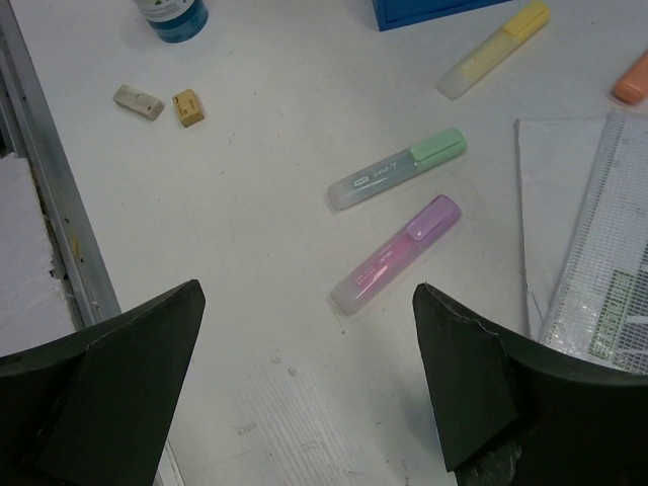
Measured side to side, is the green highlighter located at 443,146 larger than 10 millimeters? Return a boolean.
True
how big is the green highlighter located at 443,146 lengthwise
In mm, please. No need to be exact.
Roughly 116 millimeters.
Roughly how far is the green highlighter located at 443,146 from the purple highlighter located at 441,213 in the actual scene, in mm? No need to be exact.
Roughly 58 millimeters.
In the real world, how wide is the purple highlighter located at 441,213, in mm? No need to be exact.
Roughly 23 millimeters.
Please tell me the depth of the white eraser as seen from the camera. In mm, please. No need to be exact.
Roughly 405 millimeters.
I'd like the real length of the purple highlighter located at 441,213, please. In mm, please. No need to be exact.
Roughly 116 millimeters.
